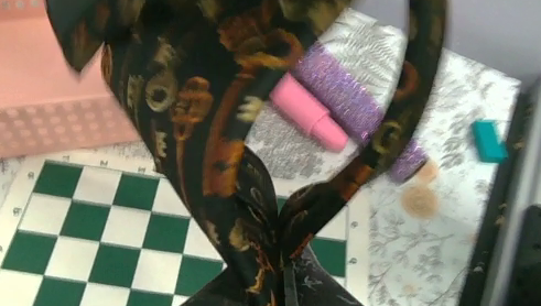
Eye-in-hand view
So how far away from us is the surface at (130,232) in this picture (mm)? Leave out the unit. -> 428
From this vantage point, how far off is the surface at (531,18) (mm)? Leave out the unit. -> 564
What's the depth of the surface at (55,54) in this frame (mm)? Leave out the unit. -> 533
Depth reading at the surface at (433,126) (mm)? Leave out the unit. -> 533
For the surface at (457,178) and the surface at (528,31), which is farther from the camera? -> surface at (528,31)
